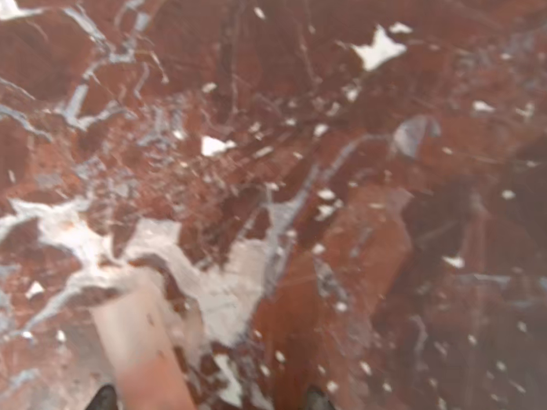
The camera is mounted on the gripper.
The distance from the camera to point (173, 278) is 10.2 cm.
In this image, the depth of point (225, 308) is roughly 10.4 cm.
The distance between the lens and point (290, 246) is 10.6 cm.
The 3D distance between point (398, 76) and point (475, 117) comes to 2.2 cm.
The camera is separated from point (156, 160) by 10.2 cm.
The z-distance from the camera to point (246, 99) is 10.5 cm.
